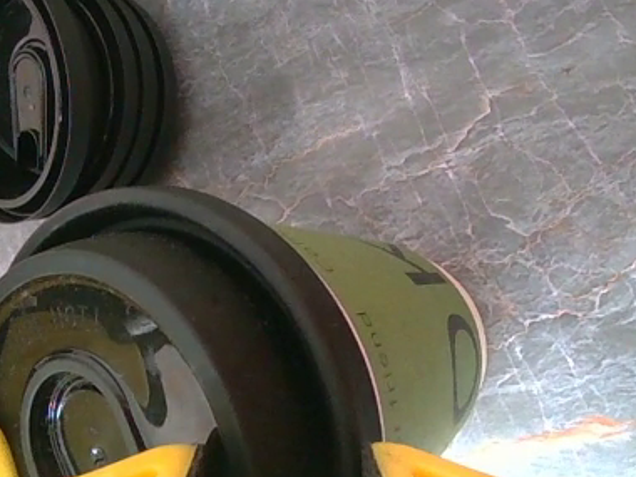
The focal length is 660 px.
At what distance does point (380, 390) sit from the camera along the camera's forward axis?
0.356 feet

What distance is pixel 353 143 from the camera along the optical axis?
21.4 cm

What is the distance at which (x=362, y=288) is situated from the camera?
12.3 centimetres

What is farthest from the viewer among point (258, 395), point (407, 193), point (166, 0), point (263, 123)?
point (166, 0)

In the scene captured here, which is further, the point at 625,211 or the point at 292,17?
the point at 292,17

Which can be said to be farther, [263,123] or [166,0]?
[166,0]

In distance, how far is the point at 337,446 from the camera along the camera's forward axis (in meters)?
0.10

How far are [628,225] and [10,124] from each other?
0.21 meters

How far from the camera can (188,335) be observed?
0.303 feet

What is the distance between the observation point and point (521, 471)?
0.626 feet

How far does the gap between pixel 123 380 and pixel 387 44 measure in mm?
144

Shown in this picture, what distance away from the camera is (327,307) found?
4.13 inches

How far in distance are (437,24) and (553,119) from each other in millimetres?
46

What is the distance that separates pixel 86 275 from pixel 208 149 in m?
0.15

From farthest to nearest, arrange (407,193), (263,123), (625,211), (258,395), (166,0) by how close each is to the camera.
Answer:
1. (166,0)
2. (263,123)
3. (407,193)
4. (625,211)
5. (258,395)

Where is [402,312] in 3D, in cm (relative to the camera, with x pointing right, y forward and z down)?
(1.7, 13.2, 1.5)

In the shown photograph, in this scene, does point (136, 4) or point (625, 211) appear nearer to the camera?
point (625, 211)

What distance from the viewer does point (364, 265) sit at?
0.14 m

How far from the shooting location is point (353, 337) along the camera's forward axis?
107 millimetres

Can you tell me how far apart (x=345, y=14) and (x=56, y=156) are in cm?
10.4

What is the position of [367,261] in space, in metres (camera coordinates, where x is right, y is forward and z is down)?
(0.010, 0.141, 0.005)

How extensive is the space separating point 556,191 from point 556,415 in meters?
0.06

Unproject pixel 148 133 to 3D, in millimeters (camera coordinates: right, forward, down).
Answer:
(-60, 226, -37)
